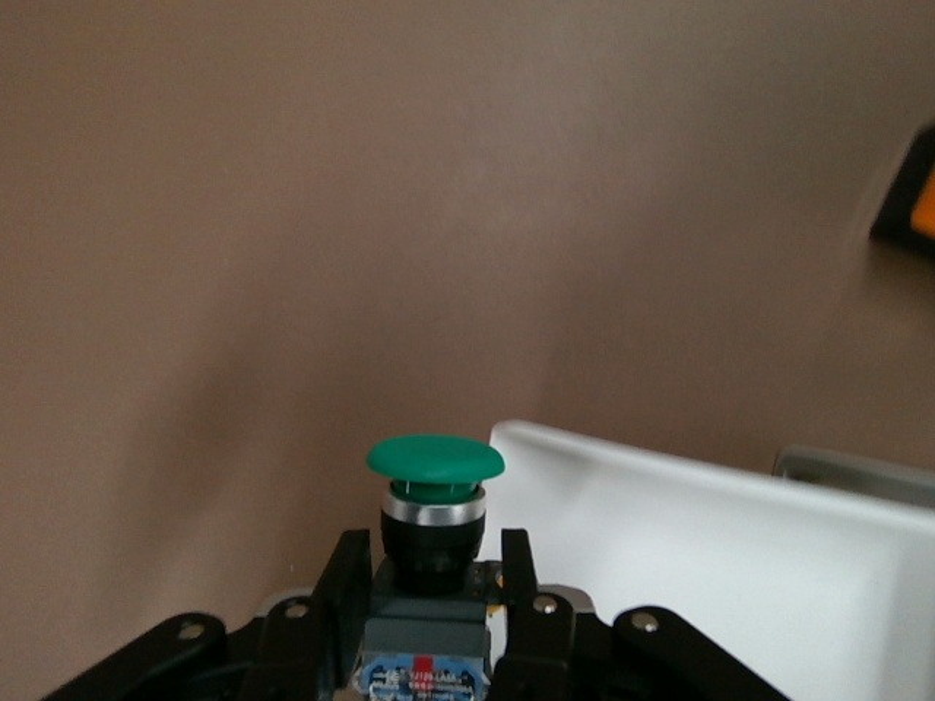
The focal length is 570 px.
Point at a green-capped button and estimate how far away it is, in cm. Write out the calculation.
Pixel: (430, 468)
Opposite edges: (373, 469), (503, 469)
Size in the image = 503 - 373 = 130 px
Real size: about 3.5 cm
Depth = focal length * real size / size in the image = 570 * 3.5 / 130 = 15.3 cm
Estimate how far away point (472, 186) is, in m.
0.337
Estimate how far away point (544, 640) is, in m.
0.103
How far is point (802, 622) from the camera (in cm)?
28.8
